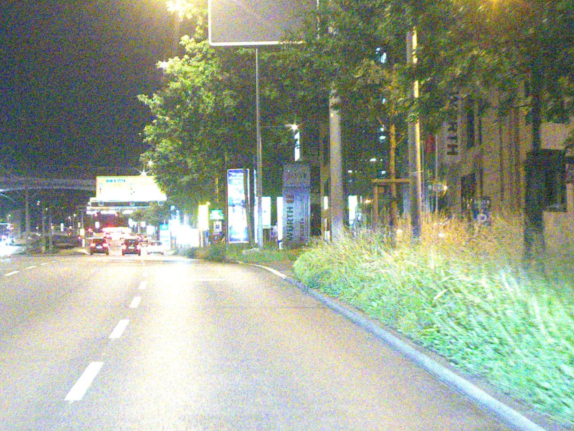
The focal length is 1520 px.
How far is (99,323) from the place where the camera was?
20.8 meters

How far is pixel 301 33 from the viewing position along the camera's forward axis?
90.1 feet

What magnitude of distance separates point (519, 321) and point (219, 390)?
2.74 m

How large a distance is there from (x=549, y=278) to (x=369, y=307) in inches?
375

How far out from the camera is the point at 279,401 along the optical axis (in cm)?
1218

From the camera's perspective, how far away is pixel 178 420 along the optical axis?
11162 mm

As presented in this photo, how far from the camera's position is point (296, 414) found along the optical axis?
11.5 meters

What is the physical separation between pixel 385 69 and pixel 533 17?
1042cm

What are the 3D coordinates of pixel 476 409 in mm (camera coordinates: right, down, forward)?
(1464, 1495, 11833)

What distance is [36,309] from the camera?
23.7 m

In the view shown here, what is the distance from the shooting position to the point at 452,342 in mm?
15215

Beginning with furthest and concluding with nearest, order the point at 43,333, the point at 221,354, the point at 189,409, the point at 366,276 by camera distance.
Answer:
the point at 366,276 → the point at 43,333 → the point at 221,354 → the point at 189,409

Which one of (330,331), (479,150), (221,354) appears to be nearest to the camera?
(221,354)

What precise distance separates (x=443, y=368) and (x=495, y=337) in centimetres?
118

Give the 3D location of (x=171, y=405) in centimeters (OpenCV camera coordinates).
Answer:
(-92, 151, 1214)

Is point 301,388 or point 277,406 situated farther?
point 301,388

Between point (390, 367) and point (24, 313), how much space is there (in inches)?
348

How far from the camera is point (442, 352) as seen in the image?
49.9 ft

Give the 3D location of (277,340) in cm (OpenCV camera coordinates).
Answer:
(-11, 148, 1826)

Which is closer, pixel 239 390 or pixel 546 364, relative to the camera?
pixel 546 364

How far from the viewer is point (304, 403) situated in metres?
12.2

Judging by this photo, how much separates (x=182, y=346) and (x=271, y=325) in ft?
12.2

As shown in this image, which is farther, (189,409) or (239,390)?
(239,390)
